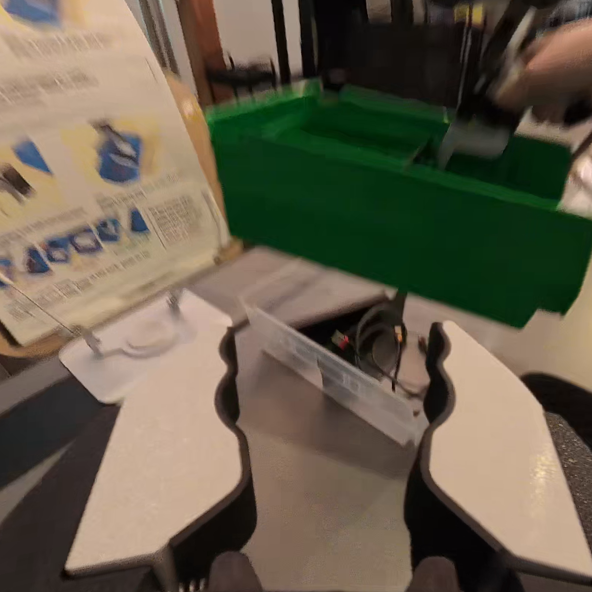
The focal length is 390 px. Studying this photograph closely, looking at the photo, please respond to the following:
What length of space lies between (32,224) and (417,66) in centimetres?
159.5

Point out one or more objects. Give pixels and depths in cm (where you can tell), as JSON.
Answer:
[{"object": "clear plastic container", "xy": [341, 374]}, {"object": "coiled black cables", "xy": [382, 344]}, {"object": "tan board", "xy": [21, 110], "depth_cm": 44.8}, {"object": "green bin", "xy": [402, 206], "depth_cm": 28.7}]

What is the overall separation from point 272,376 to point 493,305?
34.6cm

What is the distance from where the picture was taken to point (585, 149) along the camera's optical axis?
0.766m

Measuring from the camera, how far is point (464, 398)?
0.086 m

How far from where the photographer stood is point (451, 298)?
12.00 inches

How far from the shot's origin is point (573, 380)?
0.497 metres

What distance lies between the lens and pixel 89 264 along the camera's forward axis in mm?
482

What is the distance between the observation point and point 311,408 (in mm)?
508

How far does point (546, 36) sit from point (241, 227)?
31.8 centimetres

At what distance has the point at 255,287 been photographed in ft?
2.453

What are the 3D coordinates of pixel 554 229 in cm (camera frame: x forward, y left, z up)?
(24.2, -16.7, 4.0)

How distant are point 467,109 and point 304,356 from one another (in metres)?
0.322

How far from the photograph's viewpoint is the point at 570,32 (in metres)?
0.341

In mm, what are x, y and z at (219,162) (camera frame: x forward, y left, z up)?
(355, 58, 105)
